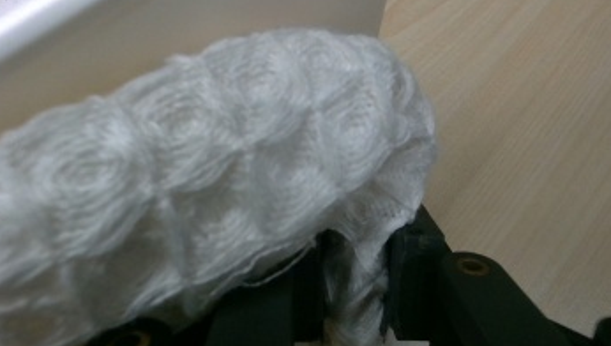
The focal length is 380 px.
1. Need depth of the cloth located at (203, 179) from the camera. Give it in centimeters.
around 6.0 cm
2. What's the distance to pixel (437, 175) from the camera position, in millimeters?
around 190 mm
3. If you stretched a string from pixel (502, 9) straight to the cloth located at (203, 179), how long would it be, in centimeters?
around 23.8 cm
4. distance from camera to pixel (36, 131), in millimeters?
around 58 mm
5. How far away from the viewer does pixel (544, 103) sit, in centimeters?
around 20.3 cm
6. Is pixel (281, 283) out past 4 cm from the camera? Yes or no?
yes
